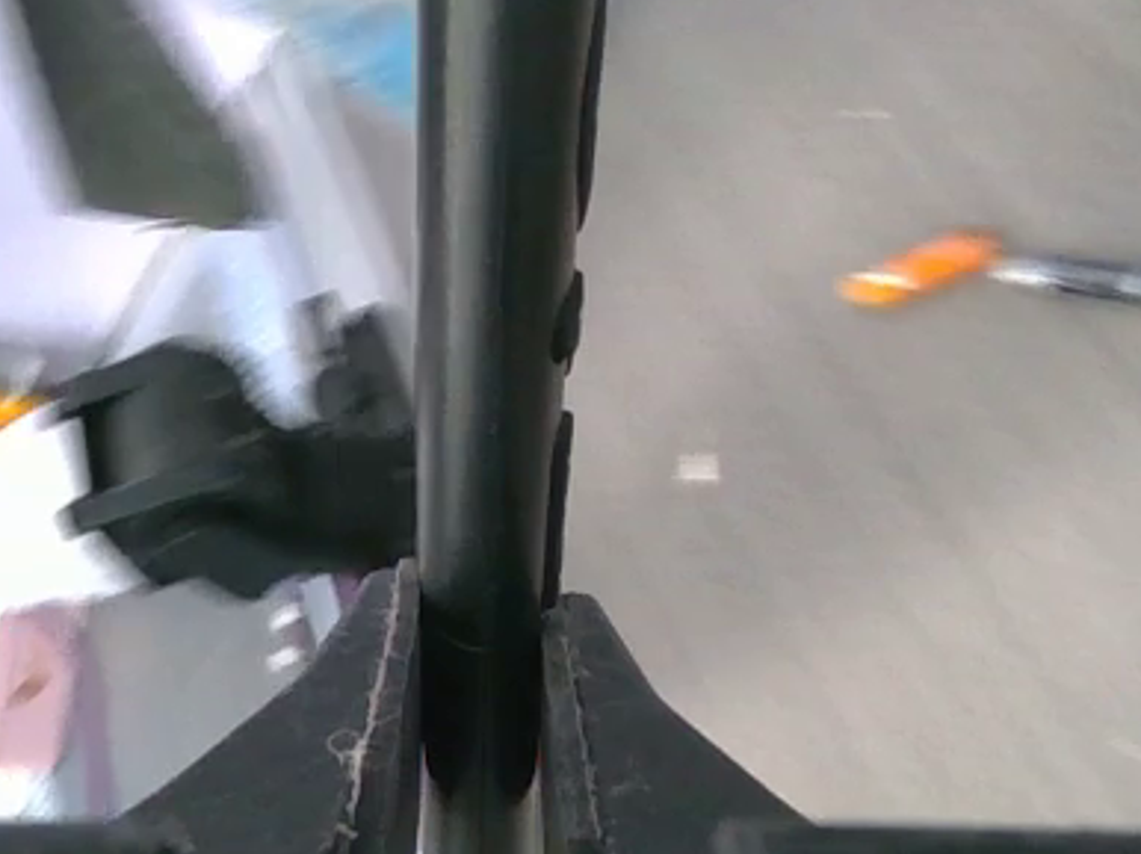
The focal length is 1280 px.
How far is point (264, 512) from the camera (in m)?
0.479
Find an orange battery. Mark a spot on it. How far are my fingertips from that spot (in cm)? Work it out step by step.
Where the fingertips would meet: pixel (486, 610), depth ≈ 14.9 cm
Orange battery: pixel (962, 252), depth ≈ 36.2 cm
Ahead = object depth - fingertip depth = 36.2 - 14.9 = 21.3 cm
Right of the fingertips ≈ 13.1 cm
Down from the fingertips ≈ -7.7 cm
Total distance = √(ahead² + right² + down²) = √(21.3² + 13.1² + (-7.7)²) = 26.2 cm
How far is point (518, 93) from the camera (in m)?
0.092
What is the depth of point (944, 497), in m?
0.365
